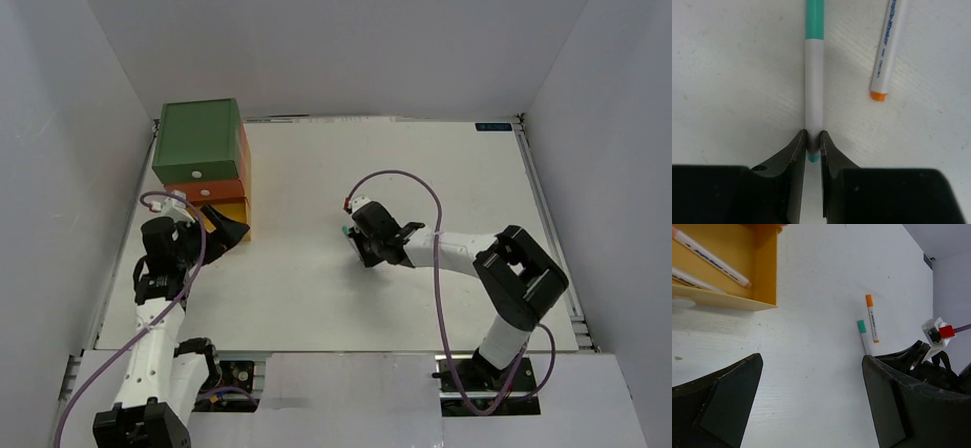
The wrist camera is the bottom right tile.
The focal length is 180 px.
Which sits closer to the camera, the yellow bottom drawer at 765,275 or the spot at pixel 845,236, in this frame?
the yellow bottom drawer at 765,275
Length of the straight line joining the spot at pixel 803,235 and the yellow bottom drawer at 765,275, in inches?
about 5.6 in
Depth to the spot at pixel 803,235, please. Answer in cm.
about 32.9 cm
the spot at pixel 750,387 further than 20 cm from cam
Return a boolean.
false
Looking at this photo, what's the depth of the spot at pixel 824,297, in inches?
about 14.1 in
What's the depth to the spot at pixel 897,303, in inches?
about 22.1 in
